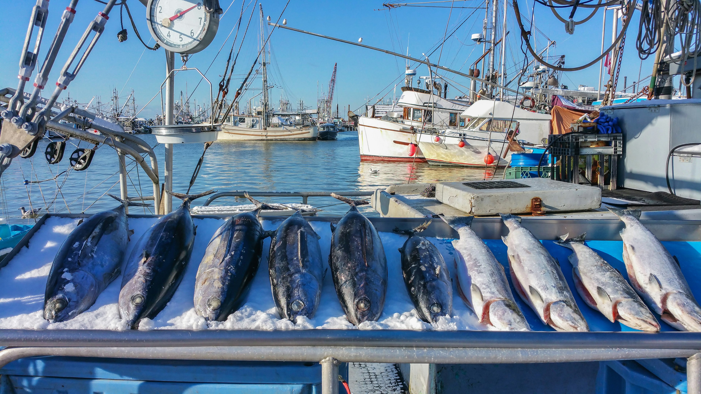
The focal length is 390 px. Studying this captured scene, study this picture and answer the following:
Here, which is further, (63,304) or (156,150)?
(156,150)

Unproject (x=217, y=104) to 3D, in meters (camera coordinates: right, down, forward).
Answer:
(-2.36, -1.64, 6.92)

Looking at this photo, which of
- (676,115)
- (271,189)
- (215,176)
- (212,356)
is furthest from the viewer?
(215,176)

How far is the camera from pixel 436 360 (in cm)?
145

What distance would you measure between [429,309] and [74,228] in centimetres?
260

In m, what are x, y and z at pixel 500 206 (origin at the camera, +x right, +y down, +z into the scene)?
(1.47, 0.10, 3.82)

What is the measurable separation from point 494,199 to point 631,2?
2.75 m

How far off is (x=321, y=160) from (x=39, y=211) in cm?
2630

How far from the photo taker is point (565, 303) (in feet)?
7.20

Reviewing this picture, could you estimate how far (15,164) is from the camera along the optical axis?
84.3ft

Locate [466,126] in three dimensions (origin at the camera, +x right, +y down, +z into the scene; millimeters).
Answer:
(7074, -4309, 23781)

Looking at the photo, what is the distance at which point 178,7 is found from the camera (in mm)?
4105

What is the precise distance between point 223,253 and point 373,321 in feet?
3.30

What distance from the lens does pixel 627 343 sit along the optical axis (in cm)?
146

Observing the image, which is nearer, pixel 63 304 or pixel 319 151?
pixel 63 304

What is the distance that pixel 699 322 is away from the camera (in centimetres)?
206

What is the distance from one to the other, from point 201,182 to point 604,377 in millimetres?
21513

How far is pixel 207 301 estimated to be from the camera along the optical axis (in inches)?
83.3

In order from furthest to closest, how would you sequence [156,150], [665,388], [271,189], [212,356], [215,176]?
[156,150] → [215,176] → [271,189] → [665,388] → [212,356]

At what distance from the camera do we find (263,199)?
13.0 m

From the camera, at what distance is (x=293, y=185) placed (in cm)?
2044

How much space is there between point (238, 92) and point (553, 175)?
655cm

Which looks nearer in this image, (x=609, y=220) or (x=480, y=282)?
(x=480, y=282)
